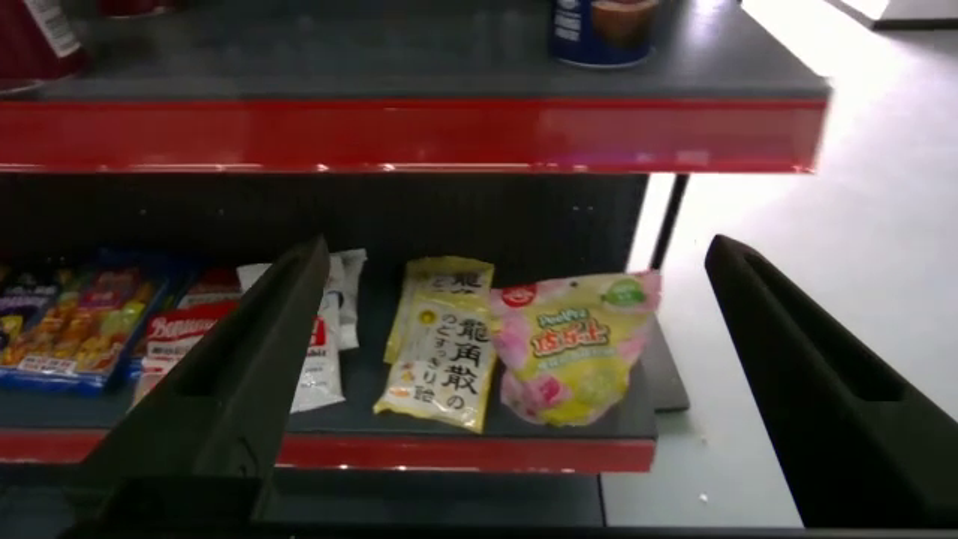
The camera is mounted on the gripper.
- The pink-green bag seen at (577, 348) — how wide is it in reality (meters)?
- Close to 0.15m.
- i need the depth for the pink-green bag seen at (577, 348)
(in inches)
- Close to 20in.
